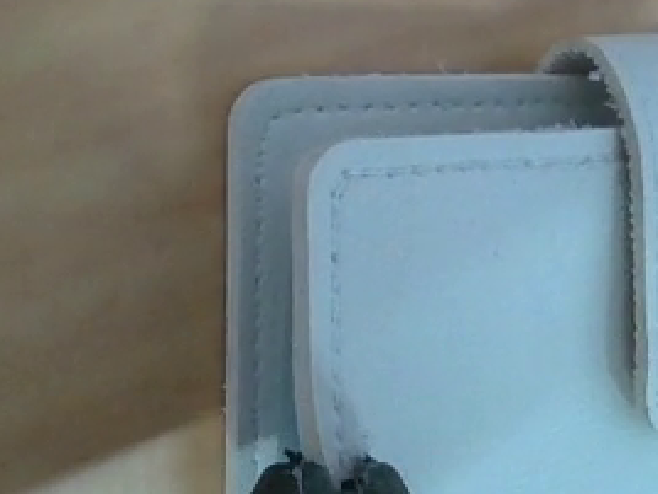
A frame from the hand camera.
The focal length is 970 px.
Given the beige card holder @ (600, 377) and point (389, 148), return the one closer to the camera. point (389, 148)
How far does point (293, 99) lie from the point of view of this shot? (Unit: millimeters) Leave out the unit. 103
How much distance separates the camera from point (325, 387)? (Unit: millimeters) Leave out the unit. 97
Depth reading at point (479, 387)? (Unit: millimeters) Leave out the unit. 107
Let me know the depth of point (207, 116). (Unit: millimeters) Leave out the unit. 101
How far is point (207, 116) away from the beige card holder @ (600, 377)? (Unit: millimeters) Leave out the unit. 56
